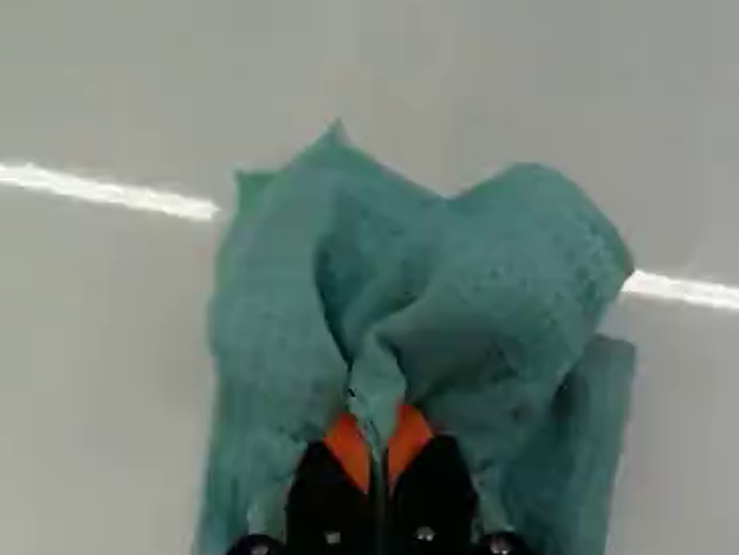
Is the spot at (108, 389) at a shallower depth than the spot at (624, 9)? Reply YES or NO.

YES

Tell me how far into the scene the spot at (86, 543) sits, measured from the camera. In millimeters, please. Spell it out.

One hundred ninety-five millimetres

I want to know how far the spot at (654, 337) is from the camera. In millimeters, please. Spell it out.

Two hundred eighteen millimetres

